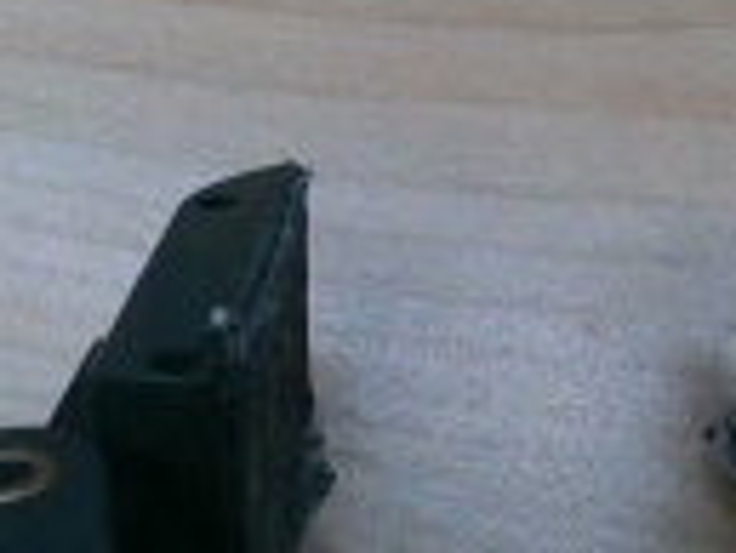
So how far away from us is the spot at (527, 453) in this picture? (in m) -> Its depth is about 0.106 m.
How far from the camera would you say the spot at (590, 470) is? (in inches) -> Close to 4.1 in.
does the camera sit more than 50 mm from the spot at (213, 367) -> yes
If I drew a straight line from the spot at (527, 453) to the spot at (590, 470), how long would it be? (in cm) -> Roughly 0.5 cm in a straight line.
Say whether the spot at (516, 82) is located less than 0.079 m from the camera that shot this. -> no
